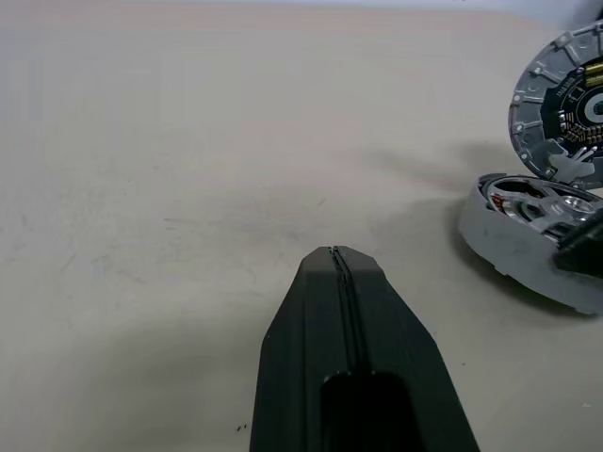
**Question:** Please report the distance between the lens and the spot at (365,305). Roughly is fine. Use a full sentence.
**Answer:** The range from the camera to the spot at (365,305) is 7 cm.

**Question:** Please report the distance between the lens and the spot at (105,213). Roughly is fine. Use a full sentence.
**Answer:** The range from the camera to the spot at (105,213) is 21 cm.

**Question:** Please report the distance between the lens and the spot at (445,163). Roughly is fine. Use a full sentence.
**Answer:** The range from the camera to the spot at (445,163) is 26 cm.

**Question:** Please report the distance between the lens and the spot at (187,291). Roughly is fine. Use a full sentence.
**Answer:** The range from the camera to the spot at (187,291) is 17 cm.

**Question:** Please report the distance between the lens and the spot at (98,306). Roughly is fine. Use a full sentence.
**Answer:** The range from the camera to the spot at (98,306) is 17 cm.

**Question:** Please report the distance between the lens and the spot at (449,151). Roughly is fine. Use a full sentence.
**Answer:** The range from the camera to the spot at (449,151) is 27 cm.

